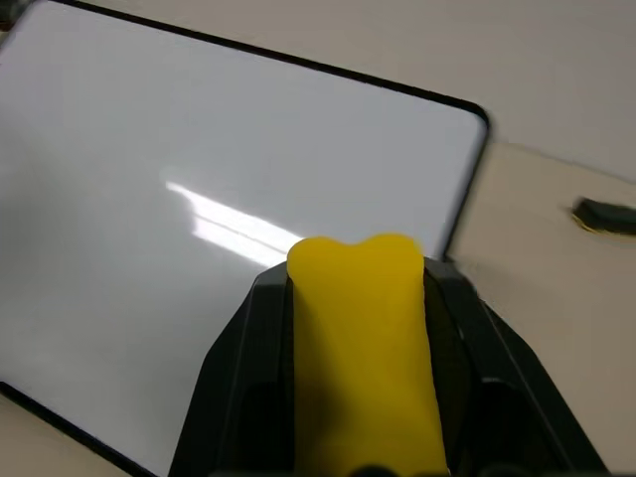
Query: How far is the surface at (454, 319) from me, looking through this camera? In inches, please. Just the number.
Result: 2.8
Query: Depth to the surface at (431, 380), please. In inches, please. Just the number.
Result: 3.1
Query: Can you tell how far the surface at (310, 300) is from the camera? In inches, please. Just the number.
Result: 3.4
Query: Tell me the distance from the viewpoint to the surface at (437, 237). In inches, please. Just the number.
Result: 5.8
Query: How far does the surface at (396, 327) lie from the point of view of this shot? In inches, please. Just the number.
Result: 3.3
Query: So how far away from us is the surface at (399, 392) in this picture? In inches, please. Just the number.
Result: 3.1
